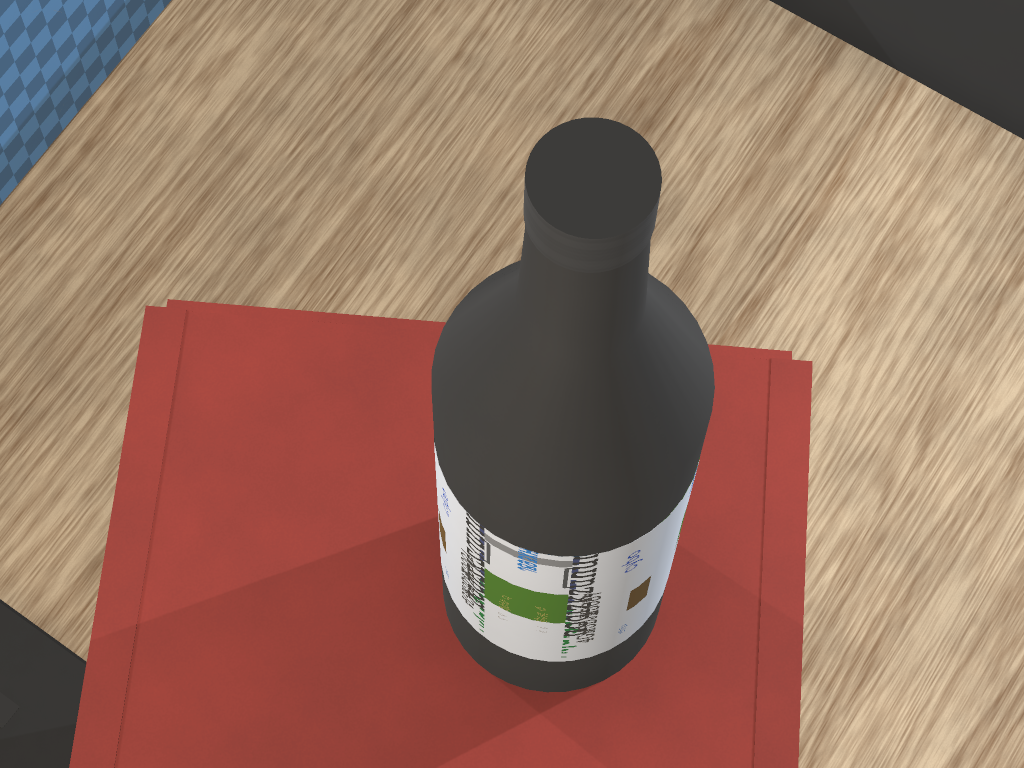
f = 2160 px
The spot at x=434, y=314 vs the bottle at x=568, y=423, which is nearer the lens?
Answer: The bottle at x=568, y=423
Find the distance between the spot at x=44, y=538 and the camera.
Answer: Roughly 134 centimeters
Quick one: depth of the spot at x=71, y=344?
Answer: Roughly 139 centimeters
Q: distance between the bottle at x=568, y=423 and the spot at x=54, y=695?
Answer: Roughly 82 centimeters
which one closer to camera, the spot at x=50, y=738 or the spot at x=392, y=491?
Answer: The spot at x=392, y=491
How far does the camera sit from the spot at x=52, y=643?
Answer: Roughly 130 centimeters
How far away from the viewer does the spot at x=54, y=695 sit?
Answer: Roughly 129 centimeters
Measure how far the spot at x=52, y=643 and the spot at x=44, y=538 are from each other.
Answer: Roughly 7 centimeters
